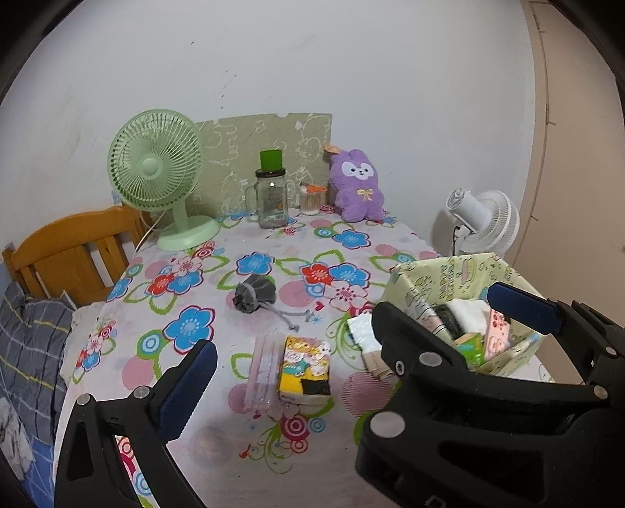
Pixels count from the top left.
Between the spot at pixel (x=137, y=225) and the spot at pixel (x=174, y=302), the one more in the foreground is the spot at pixel (x=174, y=302).
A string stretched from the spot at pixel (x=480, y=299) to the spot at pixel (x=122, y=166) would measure 68.8cm.
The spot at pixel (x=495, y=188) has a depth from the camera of 83.4cm.
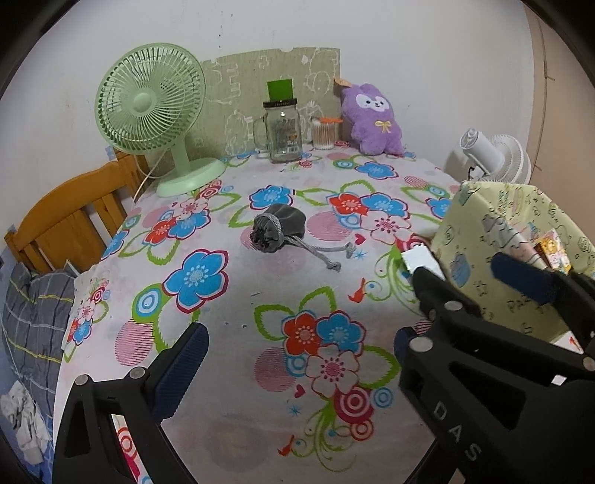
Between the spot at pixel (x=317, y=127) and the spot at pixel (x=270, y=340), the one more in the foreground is the spot at pixel (x=270, y=340).
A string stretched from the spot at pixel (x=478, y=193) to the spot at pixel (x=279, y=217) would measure 20.0cm.
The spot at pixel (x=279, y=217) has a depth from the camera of 24.5cm.
